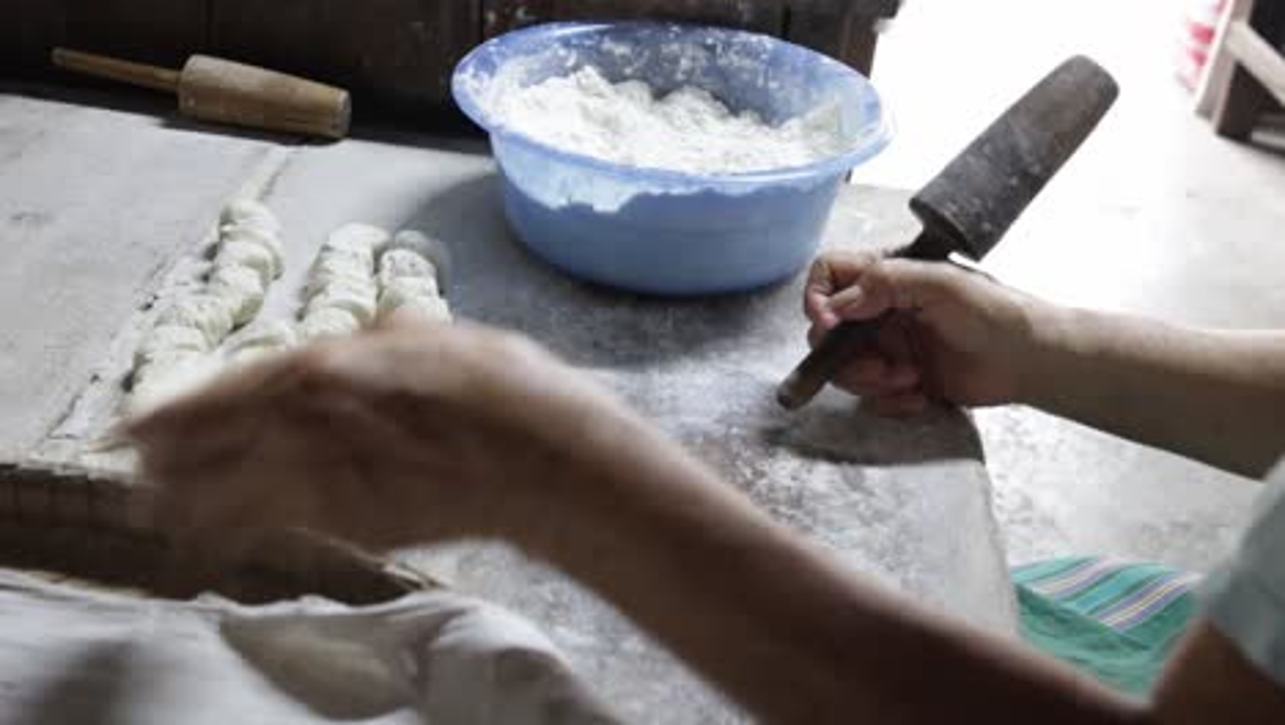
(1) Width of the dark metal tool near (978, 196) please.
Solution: 5.0 centimeters.
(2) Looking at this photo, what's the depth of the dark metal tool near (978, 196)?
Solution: 114.0 centimeters.
